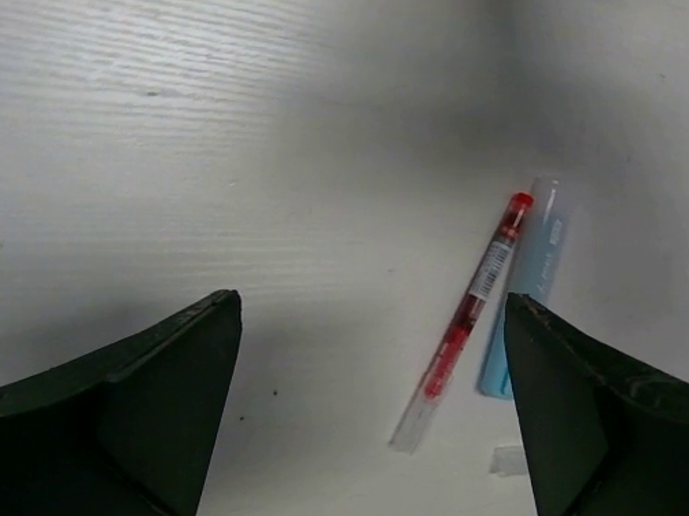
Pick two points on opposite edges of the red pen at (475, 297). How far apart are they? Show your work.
True size: about 14.4 cm
Endpoints: (400, 450), (528, 193)
Size in the image = sqrt((528 - 400)^2 + (450 - 193)^2) = 287 px
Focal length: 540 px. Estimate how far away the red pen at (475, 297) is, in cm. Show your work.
Depth = focal length * true size / size in the image = 540 * 14.4 / 287 = 27.1 cm
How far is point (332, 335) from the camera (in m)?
0.243
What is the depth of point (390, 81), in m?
0.239
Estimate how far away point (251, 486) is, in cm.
23.5
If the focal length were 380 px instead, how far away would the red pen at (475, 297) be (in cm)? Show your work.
Depth = focal length * true size / size in the image = 380 * 14.4 / 287 = 19.1 cm
